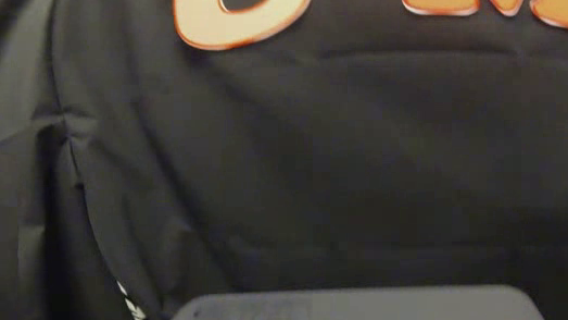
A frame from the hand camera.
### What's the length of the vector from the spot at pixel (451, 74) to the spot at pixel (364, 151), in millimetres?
Close to 211 millimetres.

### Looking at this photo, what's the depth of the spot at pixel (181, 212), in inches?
29.4 inches from the camera.

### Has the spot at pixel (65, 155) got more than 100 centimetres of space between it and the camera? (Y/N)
N

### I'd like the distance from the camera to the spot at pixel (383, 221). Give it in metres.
0.597 metres from the camera.

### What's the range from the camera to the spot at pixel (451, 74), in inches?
Approximately 20.8 inches.

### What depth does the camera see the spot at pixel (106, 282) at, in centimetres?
Around 68.9 centimetres.

